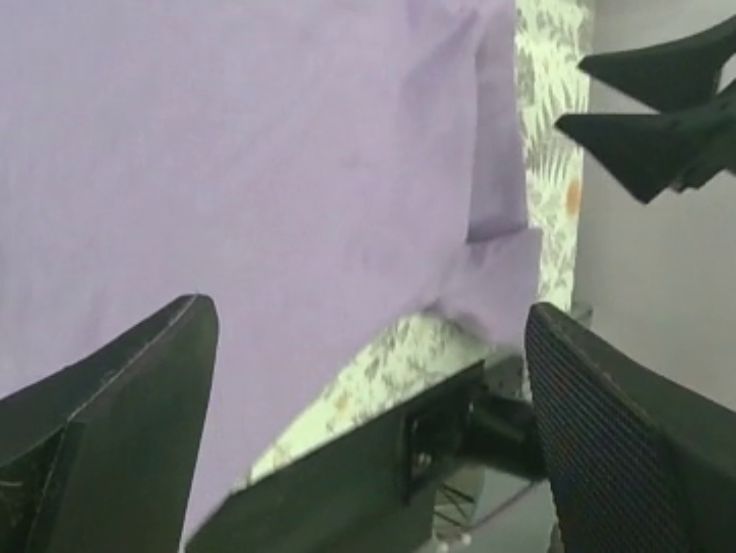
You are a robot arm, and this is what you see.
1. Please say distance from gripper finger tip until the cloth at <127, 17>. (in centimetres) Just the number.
23.5
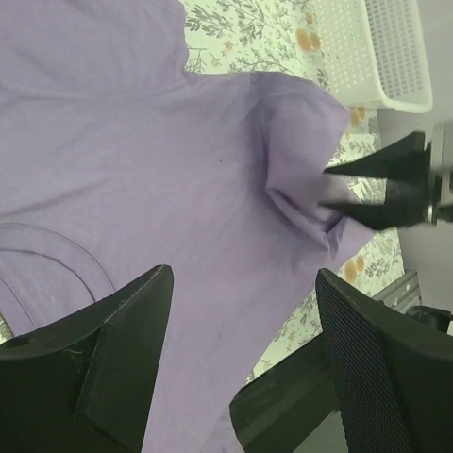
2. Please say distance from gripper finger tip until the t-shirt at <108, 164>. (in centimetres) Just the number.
25.0
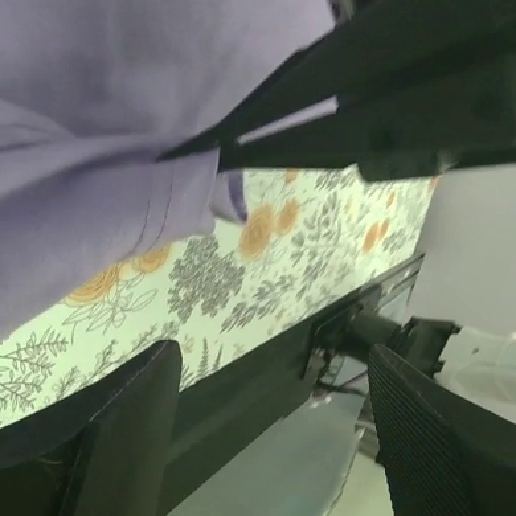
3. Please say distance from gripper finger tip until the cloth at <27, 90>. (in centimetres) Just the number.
13.1
